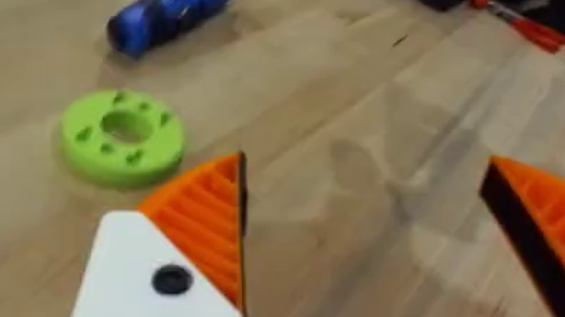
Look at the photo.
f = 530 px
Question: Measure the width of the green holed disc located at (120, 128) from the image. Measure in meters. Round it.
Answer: 0.09 m

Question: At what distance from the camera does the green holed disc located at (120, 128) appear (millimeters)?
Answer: It's 405 mm away.

